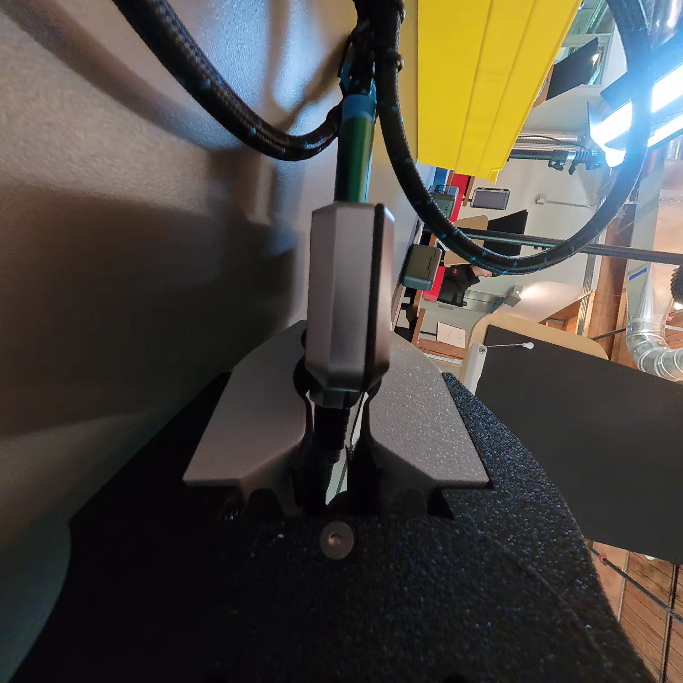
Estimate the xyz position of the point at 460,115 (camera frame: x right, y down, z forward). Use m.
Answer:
(0.117, -0.222, 0.281)

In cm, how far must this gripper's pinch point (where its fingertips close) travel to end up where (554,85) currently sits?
301.4

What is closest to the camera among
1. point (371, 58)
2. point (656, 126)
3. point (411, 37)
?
point (371, 58)

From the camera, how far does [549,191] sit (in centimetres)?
475.3

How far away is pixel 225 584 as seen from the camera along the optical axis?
45 millimetres

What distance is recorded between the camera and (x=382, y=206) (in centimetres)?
6.5

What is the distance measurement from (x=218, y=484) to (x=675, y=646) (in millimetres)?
4549

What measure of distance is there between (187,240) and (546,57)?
0.955 ft

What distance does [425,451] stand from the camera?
2.75 inches

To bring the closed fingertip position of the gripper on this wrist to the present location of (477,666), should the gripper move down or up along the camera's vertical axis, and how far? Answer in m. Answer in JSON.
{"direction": "down", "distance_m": 0.051}

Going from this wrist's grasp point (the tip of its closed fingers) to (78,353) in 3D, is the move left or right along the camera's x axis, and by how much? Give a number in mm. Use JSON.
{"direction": "left", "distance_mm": 51}

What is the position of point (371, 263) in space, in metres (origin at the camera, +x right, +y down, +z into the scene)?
(0.007, -0.018, 0.065)

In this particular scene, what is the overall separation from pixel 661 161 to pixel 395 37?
15.524 ft

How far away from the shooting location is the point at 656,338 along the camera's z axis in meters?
2.58

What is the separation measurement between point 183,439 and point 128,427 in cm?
1.5

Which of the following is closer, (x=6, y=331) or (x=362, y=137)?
(x=6, y=331)

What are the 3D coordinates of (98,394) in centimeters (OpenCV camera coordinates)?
(-5.4, 1.2, 6.4)

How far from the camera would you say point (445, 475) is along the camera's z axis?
6.5cm

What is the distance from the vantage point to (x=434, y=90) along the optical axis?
267mm

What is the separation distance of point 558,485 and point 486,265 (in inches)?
20.52

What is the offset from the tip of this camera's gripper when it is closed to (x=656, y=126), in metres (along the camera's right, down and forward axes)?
(0.652, -0.434, 0.446)

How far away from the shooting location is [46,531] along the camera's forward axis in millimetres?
60

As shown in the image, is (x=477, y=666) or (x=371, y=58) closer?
(x=477, y=666)

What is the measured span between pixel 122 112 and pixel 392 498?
0.10 metres

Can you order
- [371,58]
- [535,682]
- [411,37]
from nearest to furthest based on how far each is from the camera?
1. [535,682]
2. [371,58]
3. [411,37]

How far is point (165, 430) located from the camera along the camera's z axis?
74 mm

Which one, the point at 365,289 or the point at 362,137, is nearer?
the point at 365,289
